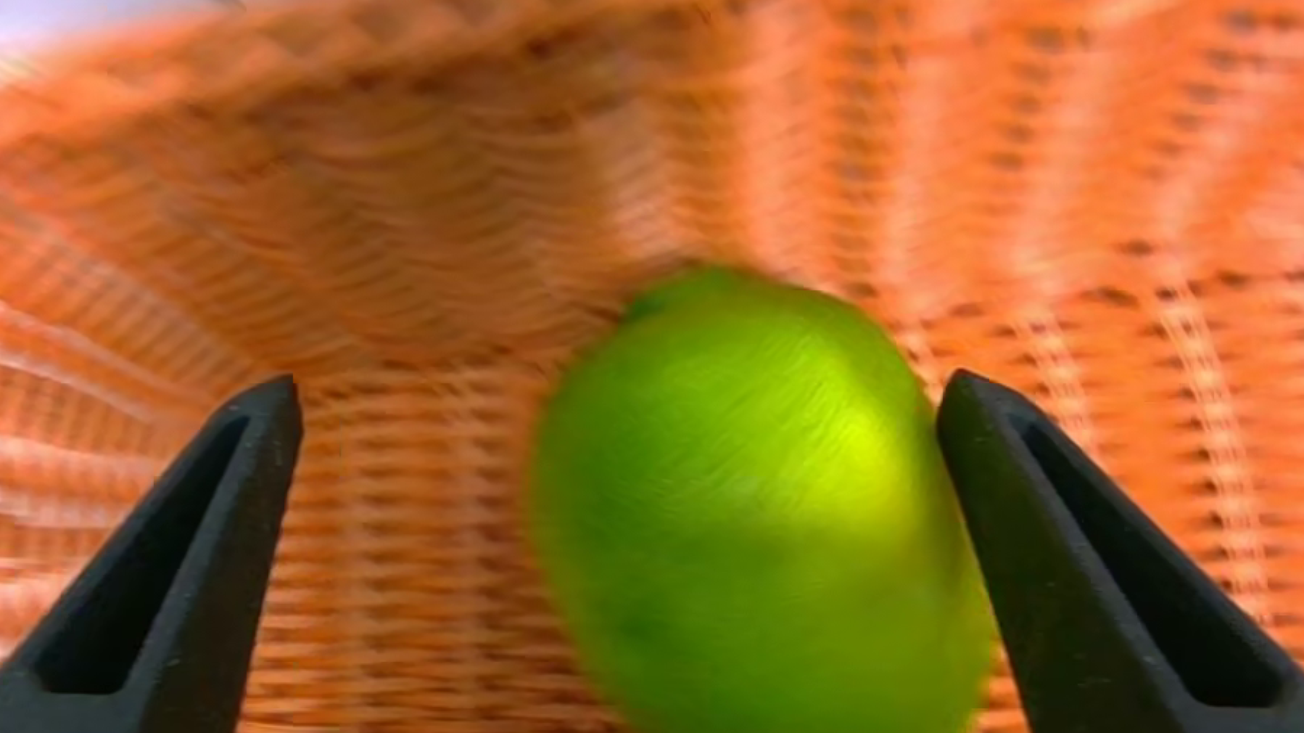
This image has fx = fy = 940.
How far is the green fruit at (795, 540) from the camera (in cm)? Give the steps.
Real size ~ 5.6 cm
Edge pixels: (568, 625), (949, 484)
Size in the image = sqrt((949 - 568)**2 + (625 - 484)**2) = 406 px
Distance = focal length * real size / size in the image = 940 * 5.6 / 406 = 13.0 cm
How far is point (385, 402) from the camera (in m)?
0.205
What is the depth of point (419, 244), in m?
0.164
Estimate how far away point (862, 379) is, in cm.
12.5
